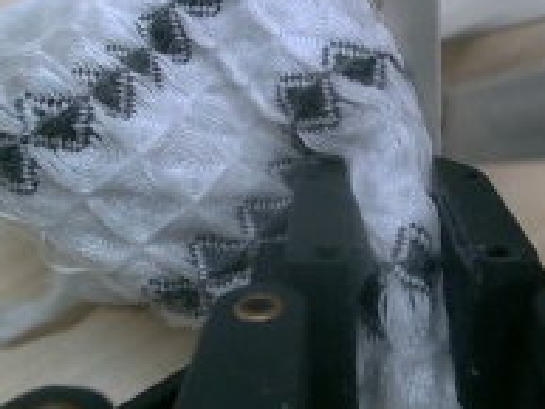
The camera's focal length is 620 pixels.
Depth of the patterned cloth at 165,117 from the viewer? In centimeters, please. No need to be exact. 10 centimeters
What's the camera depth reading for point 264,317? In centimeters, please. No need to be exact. 7 centimeters
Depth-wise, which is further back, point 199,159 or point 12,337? point 12,337
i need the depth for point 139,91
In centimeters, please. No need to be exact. 10 centimeters
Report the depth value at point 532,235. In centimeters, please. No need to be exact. 16 centimeters
